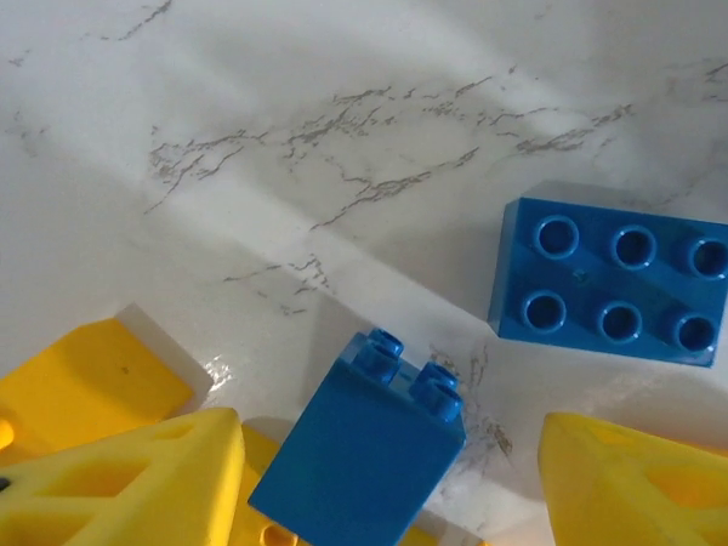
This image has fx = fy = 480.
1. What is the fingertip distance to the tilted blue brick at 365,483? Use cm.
1.3
